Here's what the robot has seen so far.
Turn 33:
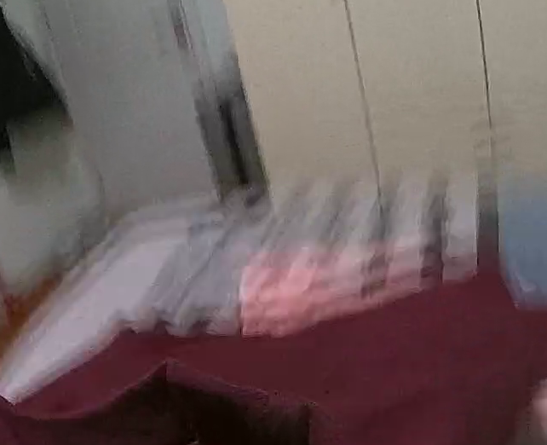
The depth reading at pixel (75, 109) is 2.7 m.
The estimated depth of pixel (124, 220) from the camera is 2.9 m.
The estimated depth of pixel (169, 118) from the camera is 2.5 m.
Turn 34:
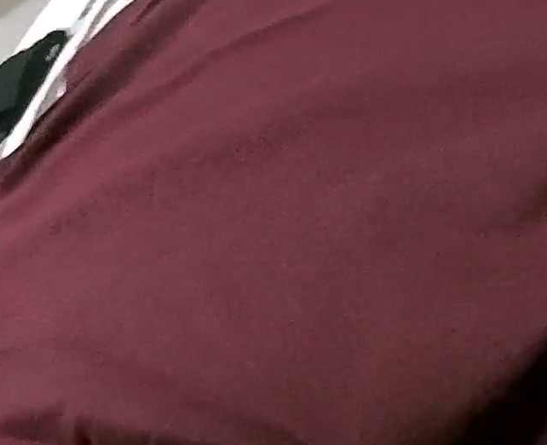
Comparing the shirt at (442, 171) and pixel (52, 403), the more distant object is pixel (52, 403).
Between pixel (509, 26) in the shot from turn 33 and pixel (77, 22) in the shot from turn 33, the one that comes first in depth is pixel (509, 26) in the shot from turn 33.
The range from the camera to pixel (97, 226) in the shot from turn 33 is 2.9 m.
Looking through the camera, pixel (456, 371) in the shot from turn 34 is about 0.1 m away.
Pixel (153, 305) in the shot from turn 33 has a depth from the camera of 1.0 m.
